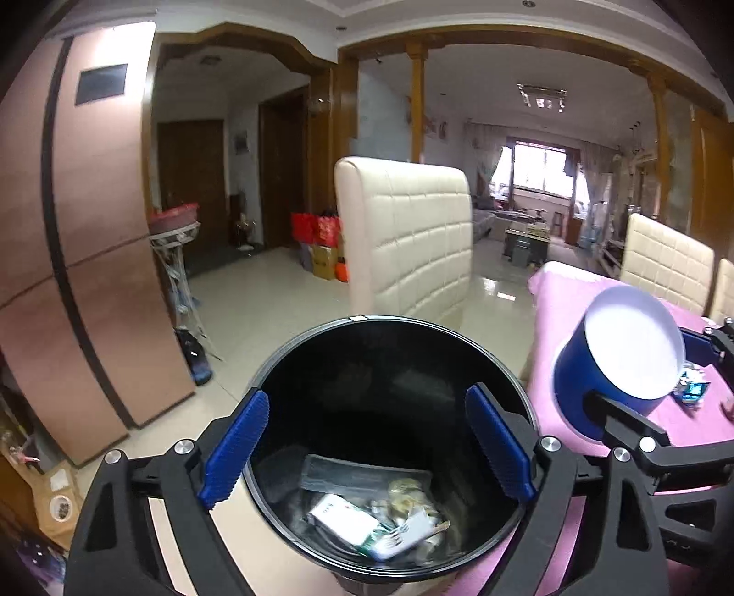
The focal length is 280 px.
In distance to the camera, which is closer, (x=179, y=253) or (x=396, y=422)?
(x=396, y=422)

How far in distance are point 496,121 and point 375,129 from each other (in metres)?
3.441

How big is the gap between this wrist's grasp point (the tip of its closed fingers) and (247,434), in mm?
61

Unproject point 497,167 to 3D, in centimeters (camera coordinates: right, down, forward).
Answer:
(269.2, -296.6, 481.6)

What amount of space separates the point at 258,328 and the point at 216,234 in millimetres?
2544

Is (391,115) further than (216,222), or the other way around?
(216,222)

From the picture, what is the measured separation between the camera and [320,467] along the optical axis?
319 millimetres

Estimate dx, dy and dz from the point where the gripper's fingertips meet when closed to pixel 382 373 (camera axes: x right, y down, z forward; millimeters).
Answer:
(16, 28, 152)

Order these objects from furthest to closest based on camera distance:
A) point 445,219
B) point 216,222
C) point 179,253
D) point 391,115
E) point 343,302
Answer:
point 216,222
point 391,115
point 343,302
point 179,253
point 445,219

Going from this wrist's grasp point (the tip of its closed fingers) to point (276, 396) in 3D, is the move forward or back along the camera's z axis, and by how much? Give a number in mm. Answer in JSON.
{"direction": "forward", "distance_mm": 82}

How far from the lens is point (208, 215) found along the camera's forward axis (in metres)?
3.325

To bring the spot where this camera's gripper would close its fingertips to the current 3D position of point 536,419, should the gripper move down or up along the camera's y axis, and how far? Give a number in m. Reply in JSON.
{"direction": "down", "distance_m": 0.052}

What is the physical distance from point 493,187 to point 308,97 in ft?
14.365

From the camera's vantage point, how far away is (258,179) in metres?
3.130

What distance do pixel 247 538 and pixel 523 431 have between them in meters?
0.990

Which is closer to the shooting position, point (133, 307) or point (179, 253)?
point (133, 307)

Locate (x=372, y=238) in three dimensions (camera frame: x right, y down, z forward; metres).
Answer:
(0.006, -0.093, 0.352)

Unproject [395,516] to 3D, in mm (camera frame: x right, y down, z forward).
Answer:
(37, 269, 298)

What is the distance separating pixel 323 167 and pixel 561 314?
257.0 cm

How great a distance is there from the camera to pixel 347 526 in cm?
27.1

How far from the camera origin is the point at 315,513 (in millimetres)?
282

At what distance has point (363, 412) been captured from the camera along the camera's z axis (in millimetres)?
304

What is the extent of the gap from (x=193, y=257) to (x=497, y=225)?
15.181ft

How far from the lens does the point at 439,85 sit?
3.084m

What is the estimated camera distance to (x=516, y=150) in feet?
14.506

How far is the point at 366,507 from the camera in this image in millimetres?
306

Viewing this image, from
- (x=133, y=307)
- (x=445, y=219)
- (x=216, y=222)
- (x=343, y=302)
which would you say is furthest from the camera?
(x=216, y=222)
